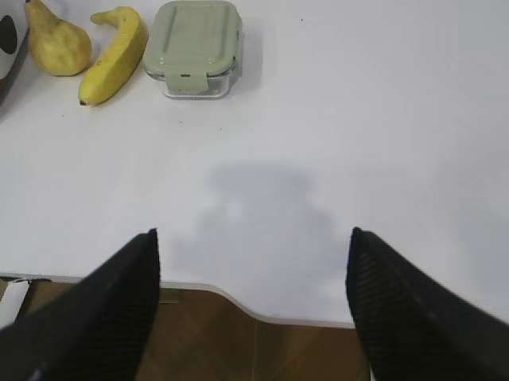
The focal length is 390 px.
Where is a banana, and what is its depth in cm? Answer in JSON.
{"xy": [114, 67], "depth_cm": 46.6}
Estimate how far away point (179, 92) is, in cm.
46.7
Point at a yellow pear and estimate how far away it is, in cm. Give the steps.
Location: (59, 44)
Edge pixels: (36, 63), (64, 21)
Apparent size = √((64 − 36)² + (63 − 21)²) = 50 px
Actual size ≈ 6.1 cm
Distance = focal length × actual size ÷ apparent size = 390 × 6.1 ÷ 50 = 47.6 cm
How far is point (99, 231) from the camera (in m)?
0.38
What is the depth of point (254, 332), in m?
1.06
